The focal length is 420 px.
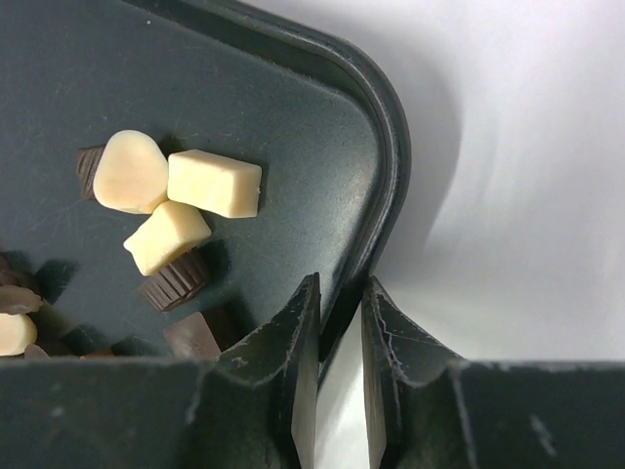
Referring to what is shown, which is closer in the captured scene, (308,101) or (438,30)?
(438,30)

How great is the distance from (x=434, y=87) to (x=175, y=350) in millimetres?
150

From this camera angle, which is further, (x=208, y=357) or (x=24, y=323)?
(x=24, y=323)

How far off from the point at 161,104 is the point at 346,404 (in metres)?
0.15

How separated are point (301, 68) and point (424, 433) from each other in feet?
0.44

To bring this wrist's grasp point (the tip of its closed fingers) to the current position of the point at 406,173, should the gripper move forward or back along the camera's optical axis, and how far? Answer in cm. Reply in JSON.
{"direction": "back", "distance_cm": 2.0}

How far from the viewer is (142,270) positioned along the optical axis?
18.8 cm

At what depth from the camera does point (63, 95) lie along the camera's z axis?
218 millimetres

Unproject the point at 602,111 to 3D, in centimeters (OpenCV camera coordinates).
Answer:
(7.9, -3.3, 10.8)

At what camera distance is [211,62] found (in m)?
0.17

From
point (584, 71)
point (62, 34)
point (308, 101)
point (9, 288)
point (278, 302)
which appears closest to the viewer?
point (584, 71)

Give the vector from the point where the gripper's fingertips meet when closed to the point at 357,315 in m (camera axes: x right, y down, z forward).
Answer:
(0.007, 0.013, 0.011)

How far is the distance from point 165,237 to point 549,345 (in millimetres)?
149

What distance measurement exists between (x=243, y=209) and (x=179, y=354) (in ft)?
0.24

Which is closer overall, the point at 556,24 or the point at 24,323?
the point at 556,24

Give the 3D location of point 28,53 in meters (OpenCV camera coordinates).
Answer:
(-0.143, -0.092, 0.224)

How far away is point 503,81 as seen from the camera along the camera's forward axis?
0.12 meters

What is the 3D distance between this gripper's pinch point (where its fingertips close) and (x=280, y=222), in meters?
0.04

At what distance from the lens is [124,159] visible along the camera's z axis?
18.6 cm

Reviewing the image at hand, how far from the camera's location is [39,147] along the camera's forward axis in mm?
235

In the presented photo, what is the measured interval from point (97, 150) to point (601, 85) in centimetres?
20.0

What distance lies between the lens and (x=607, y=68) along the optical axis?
10.5 centimetres

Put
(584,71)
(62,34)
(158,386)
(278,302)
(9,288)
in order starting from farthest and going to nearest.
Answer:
(9,288), (62,34), (278,302), (584,71), (158,386)

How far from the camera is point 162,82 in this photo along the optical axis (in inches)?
7.31

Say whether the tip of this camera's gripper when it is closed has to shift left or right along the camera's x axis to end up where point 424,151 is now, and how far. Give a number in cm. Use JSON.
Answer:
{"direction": "right", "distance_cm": 2.6}

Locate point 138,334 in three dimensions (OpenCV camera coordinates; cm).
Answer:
(-9.1, 5.2, 22.8)

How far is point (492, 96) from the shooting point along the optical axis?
12.1 cm
